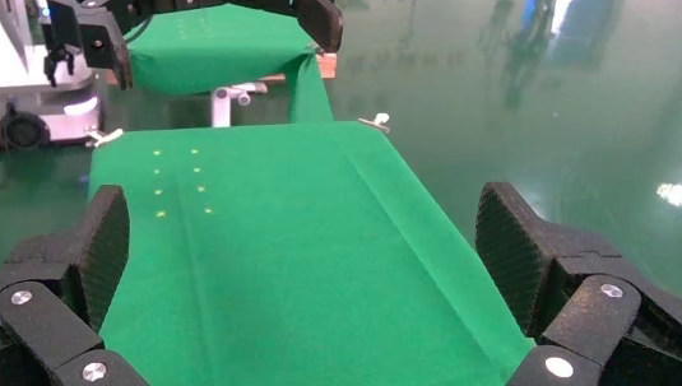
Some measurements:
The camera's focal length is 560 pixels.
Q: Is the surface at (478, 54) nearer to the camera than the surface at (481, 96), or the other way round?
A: the surface at (481, 96)
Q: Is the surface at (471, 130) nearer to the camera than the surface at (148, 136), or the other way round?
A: the surface at (148, 136)
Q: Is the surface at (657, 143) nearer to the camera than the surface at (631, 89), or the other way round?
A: the surface at (657, 143)
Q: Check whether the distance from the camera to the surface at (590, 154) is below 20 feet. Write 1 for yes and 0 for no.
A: 1
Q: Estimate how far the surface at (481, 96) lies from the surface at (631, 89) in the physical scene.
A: roughly 2.4 feet
